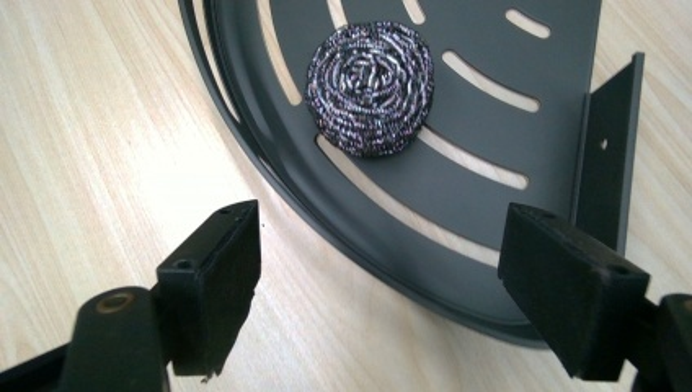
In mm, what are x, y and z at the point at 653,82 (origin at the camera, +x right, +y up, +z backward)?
(156, 57, -178)

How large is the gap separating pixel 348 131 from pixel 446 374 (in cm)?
12.3

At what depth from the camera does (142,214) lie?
19.4cm

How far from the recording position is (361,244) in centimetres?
17.9

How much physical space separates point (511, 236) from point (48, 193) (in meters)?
0.240

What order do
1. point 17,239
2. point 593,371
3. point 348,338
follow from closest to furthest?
point 593,371 < point 348,338 < point 17,239

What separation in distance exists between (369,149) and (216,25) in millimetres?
120

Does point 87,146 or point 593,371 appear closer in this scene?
point 593,371

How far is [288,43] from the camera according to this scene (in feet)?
0.650

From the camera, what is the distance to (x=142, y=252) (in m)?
0.192

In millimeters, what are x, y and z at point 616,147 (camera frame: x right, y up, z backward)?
(112, 20, -145)

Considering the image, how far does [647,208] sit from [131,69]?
288 millimetres

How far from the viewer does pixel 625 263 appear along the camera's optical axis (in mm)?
63

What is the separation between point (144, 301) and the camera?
6.4cm

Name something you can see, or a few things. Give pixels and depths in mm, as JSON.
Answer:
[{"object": "tray", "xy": [490, 129], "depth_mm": 181}, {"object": "scrubber", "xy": [371, 87], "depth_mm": 148}]

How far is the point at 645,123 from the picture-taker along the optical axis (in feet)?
0.582

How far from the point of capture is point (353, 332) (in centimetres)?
17.5

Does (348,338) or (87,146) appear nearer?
(348,338)
